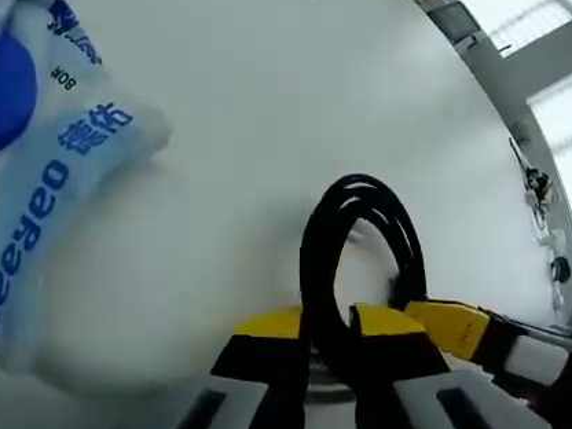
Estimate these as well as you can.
Q1. distance between point (135, 25) and point (121, 330)?
A: 3 in
B: 6 in
C: 10 in
A1. B

Q2. How far into the scene is point (425, 87), counting from the camera?
A: 14 in
B: 9 in
A2. A

Q3. Can you tell how far point (541, 319) is from the camera?
A: 51 in
B: 87 in
C: 18 in
D: 30 in
A3. C

Q4. Say which is more distant from the camera: point (501, 3) or point (424, 237).
A: point (424, 237)
B: point (501, 3)
A4. B

Q5. Tell me the distance between the camera and point (443, 19).
A: 44 in
B: 77 in
A5. B

